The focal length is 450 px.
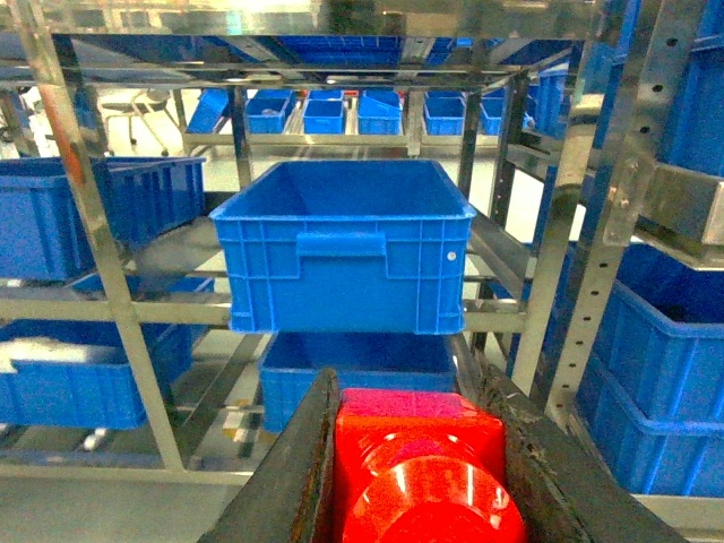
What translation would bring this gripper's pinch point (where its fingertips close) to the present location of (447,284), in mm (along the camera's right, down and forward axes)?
(92, -21, 482)

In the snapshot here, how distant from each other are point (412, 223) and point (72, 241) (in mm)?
610

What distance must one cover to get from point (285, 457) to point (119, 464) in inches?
42.89

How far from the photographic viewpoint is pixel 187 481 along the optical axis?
94.3cm

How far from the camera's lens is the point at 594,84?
53.9cm

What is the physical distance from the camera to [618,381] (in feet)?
2.705

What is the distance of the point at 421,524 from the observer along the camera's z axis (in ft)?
0.204

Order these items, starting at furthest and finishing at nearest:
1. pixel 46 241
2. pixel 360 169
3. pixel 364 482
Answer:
pixel 360 169 > pixel 46 241 > pixel 364 482

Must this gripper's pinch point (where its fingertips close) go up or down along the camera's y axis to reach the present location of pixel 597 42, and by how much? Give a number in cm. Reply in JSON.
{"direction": "up", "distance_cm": 30.2}

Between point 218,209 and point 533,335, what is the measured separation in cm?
50.6

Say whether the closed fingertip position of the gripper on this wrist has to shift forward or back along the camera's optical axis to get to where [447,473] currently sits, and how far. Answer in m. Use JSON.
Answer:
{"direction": "back", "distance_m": 0.033}

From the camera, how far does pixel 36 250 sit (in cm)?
75.3

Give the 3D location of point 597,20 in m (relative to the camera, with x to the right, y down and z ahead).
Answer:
(0.259, -0.297, 0.509)

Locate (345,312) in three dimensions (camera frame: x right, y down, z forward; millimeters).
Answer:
(-30, 39, 600)

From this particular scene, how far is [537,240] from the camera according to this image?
65.5 cm

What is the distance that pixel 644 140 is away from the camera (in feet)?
1.970

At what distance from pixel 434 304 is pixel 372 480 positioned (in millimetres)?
528

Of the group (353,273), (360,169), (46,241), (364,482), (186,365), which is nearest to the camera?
(364,482)

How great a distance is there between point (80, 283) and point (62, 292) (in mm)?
91

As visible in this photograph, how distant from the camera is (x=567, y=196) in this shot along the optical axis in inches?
23.78

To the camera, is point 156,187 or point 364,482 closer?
point 364,482

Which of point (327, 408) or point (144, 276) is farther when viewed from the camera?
point (144, 276)

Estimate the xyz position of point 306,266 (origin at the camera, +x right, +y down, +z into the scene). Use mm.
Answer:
(-78, -21, 567)

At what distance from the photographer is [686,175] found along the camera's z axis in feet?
1.829

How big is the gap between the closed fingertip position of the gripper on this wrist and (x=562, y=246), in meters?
0.605

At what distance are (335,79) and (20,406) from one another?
1021mm

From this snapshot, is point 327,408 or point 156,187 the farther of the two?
point 156,187
